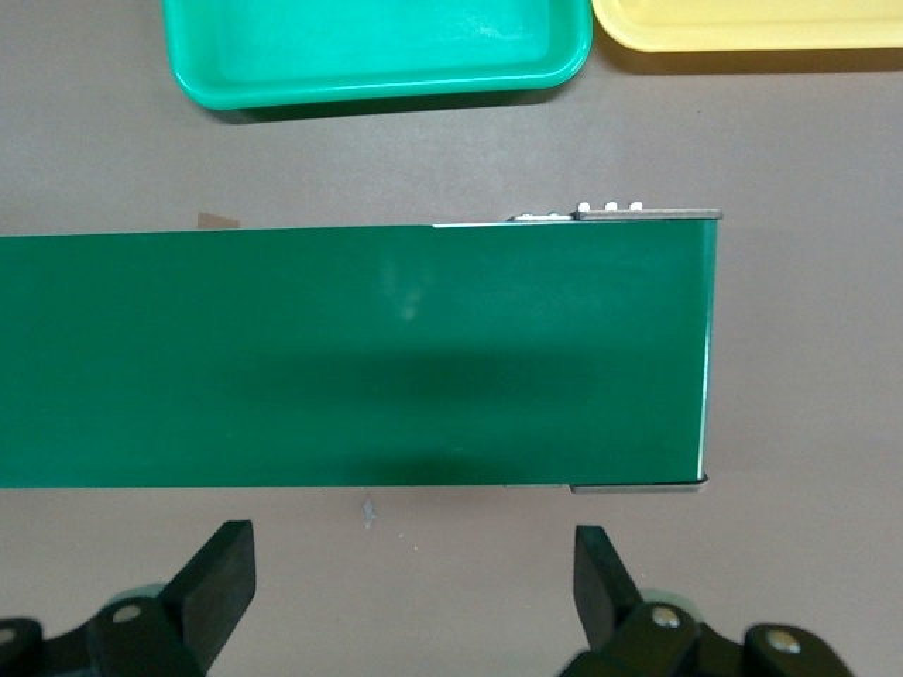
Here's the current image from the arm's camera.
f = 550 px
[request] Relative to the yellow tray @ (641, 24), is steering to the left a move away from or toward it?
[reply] away from
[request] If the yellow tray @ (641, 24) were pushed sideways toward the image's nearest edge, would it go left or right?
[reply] right
